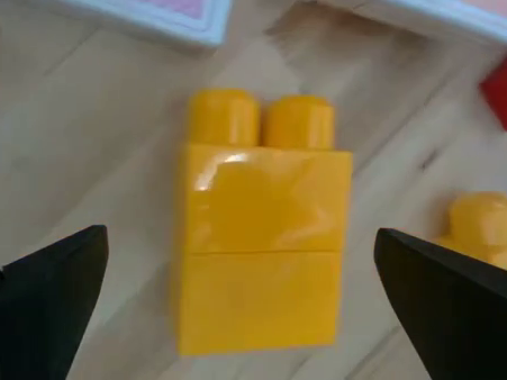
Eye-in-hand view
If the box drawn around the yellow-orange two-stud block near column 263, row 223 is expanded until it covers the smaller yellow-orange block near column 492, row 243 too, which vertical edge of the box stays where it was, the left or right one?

left

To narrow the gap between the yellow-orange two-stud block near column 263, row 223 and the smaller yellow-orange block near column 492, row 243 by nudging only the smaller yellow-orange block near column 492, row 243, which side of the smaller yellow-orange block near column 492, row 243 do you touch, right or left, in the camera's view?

right

